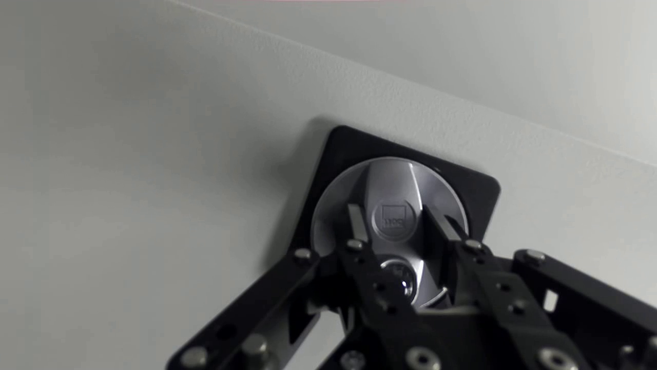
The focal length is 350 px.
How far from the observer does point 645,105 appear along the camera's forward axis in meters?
0.231

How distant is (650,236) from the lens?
0.724 feet

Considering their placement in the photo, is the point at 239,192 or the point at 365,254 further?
the point at 239,192

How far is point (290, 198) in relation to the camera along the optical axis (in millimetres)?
205

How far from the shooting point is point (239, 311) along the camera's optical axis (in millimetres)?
92

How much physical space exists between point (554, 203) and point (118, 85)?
0.860 ft

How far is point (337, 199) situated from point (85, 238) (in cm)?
14.6

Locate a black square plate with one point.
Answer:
(475, 192)

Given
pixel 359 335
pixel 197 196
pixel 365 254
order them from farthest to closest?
pixel 197 196
pixel 365 254
pixel 359 335

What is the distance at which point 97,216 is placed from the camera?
199 millimetres

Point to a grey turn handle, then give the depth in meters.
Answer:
(394, 180), 0.177 meters

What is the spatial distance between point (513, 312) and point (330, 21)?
0.600 ft

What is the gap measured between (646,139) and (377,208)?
0.665 feet

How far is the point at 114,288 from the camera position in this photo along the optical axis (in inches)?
8.07

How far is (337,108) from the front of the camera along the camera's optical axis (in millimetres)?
199

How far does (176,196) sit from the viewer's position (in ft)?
0.653

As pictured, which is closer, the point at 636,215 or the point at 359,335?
the point at 359,335

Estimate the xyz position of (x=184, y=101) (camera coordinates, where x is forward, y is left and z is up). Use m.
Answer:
(0.195, 0.077, 0.046)

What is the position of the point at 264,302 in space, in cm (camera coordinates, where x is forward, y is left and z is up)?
(9.5, 1.6, -3.2)
